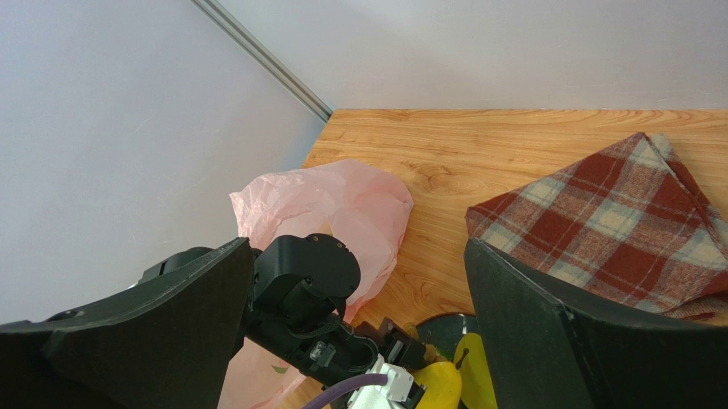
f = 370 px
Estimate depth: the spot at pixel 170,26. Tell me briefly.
Depth: 77.5 centimeters.
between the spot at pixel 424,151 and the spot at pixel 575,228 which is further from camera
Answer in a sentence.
I think the spot at pixel 424,151.
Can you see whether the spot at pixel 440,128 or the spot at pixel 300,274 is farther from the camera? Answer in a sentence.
My answer is the spot at pixel 440,128.
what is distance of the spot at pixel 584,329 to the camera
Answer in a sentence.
It's about 6.8 centimeters away.
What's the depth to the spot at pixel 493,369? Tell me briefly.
Looks like 11.7 centimeters.
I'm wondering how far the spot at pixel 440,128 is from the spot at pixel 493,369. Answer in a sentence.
I get 63.0 centimeters.
